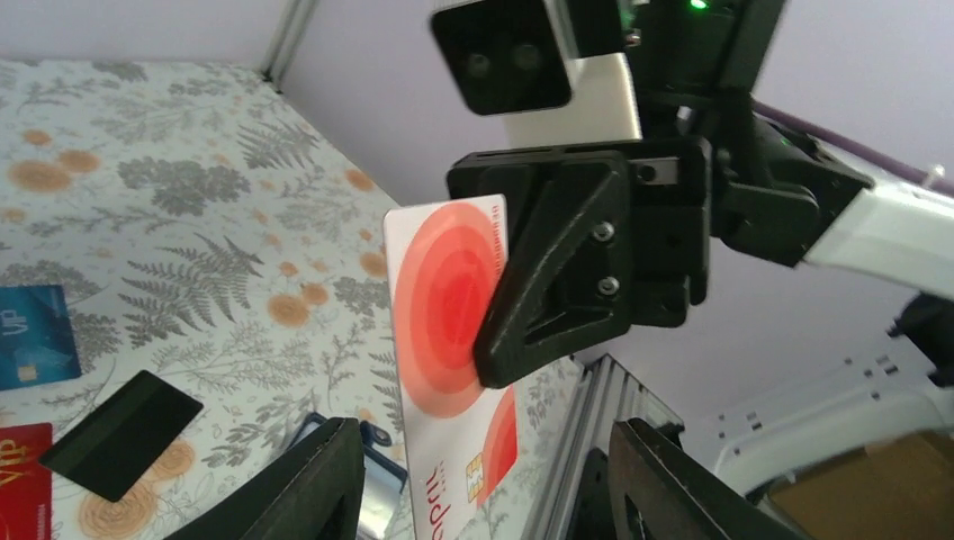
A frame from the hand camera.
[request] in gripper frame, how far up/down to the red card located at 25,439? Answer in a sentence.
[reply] The up/down move of the end effector in its own frame that lines it up with the red card located at 25,439 is 0.15 meters down.
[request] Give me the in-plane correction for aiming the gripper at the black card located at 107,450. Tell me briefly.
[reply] Just 0.25 meters to the left and 0.17 meters down.
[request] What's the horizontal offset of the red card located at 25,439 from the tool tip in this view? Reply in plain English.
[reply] Roughly 0.29 meters to the left for the red card located at 25,439.
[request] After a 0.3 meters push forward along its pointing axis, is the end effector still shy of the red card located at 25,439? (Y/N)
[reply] N
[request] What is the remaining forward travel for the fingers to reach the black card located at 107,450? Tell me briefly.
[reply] 0.16 meters.
